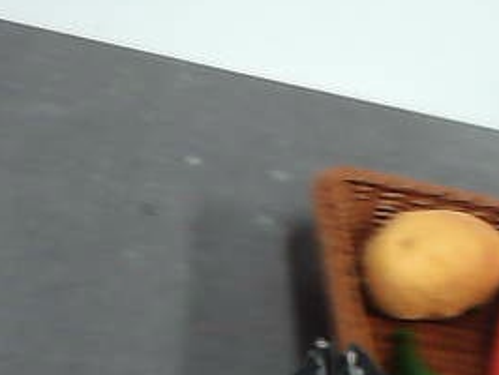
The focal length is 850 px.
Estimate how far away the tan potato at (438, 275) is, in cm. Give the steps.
Physical size: about 6.1 cm
Opposite edges: (438, 210), (438, 319)
Apparent size = 319 - 210 = 109 px
Depth = focal length * physical size / apparent size = 850 * 6.1 / 109 = 47.6 cm
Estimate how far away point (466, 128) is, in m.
0.832
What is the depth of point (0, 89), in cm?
61.6
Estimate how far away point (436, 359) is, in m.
0.461
